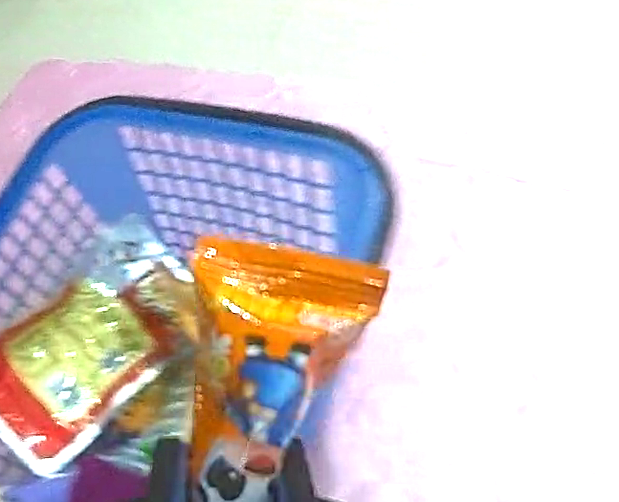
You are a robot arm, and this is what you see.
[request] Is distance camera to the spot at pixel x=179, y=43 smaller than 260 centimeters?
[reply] Yes
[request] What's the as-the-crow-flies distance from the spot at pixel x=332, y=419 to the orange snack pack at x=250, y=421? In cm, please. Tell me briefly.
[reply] They're about 21.9 centimeters apart.
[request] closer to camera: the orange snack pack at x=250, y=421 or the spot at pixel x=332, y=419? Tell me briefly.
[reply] Looks like the orange snack pack at x=250, y=421.
